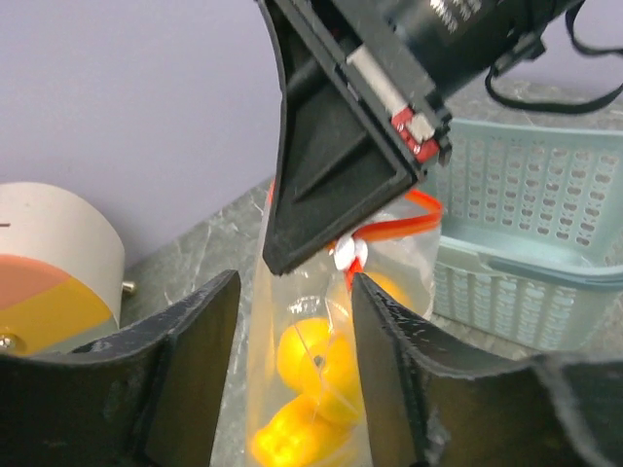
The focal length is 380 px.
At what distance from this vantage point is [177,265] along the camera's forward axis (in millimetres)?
679

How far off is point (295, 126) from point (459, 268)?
9.46 inches

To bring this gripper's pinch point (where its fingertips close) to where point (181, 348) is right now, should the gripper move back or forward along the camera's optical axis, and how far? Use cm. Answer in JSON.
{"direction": "back", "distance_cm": 6.6}

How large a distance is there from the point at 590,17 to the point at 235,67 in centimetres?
64.0

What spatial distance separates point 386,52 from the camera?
13.3 centimetres

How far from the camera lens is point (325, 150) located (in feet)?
0.544

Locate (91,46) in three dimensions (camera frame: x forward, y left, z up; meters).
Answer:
(0.521, 0.303, 0.263)

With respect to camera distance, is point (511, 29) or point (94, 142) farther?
point (94, 142)

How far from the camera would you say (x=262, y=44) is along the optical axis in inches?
25.71

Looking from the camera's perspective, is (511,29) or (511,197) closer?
(511,29)

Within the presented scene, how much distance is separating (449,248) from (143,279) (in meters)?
0.546

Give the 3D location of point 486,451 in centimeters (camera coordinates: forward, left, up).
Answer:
(4.2, -2.0, -2.4)

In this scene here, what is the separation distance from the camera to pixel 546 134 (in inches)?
16.03

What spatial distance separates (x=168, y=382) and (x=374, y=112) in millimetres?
111

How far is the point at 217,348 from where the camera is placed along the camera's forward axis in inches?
4.45

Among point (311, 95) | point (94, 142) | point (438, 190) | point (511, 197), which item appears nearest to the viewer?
point (311, 95)

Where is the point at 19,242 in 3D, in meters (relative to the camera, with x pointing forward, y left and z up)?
(0.426, 0.329, -0.007)

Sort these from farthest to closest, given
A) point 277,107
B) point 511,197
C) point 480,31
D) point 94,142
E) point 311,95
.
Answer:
point 277,107
point 94,142
point 511,197
point 311,95
point 480,31

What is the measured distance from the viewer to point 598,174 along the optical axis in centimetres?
40.1

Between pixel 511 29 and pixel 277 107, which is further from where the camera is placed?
pixel 277 107

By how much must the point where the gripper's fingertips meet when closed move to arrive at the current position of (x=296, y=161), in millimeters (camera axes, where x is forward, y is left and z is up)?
(23, 8, 53)

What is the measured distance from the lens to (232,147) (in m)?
0.719

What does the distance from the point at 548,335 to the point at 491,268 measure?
11.8cm

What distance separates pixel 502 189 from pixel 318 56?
1.349 feet

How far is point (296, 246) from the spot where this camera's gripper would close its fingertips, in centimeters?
3.1

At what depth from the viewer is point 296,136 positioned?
0.171 m

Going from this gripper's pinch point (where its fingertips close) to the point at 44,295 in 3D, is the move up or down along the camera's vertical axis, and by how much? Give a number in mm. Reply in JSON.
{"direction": "down", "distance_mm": 51}
